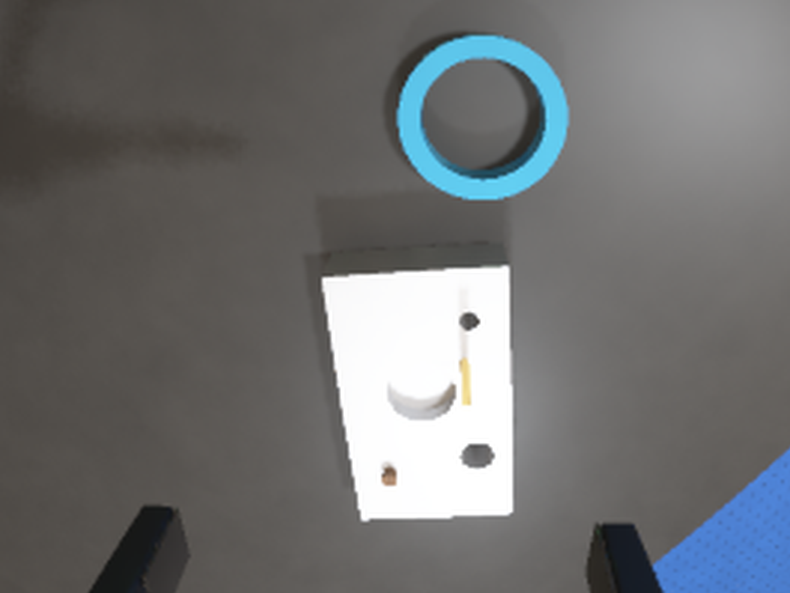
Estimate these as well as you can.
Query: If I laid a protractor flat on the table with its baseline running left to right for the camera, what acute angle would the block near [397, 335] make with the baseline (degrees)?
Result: ~85°
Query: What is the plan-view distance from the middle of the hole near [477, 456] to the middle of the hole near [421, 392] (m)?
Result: ~0.067 m
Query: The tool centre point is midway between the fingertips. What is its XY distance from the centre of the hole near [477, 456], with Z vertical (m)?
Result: ~0.212 m
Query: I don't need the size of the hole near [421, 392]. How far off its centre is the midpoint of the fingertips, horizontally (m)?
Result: ~0.155 m
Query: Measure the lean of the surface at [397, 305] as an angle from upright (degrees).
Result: ~90°
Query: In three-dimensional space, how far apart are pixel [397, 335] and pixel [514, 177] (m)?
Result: ~0.125 m
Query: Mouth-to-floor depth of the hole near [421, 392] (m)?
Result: ~0.016 m
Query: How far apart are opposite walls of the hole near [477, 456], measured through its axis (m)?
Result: ~0.026 m
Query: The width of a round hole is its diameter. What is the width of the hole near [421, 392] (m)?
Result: ~0.048 m
